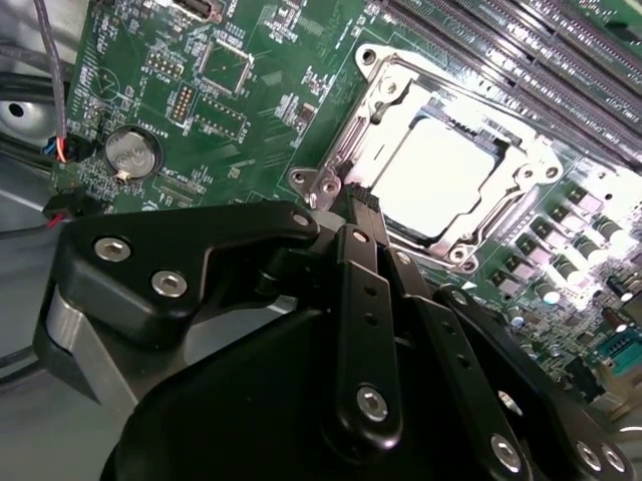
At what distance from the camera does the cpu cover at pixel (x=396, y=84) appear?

147 millimetres.

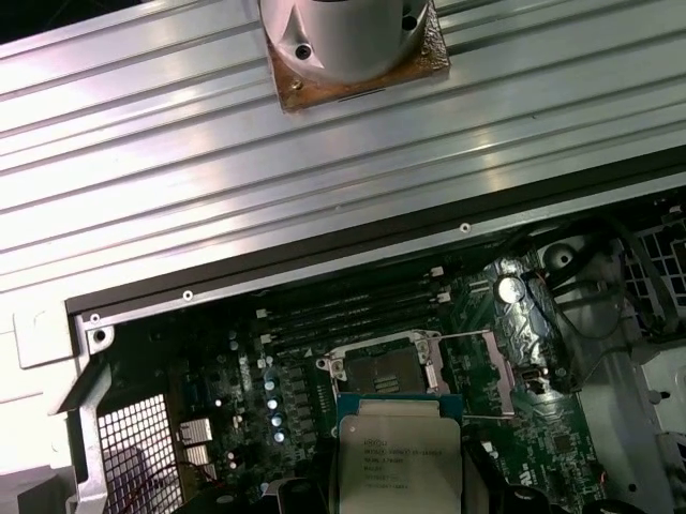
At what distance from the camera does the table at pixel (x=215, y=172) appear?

309 millimetres.

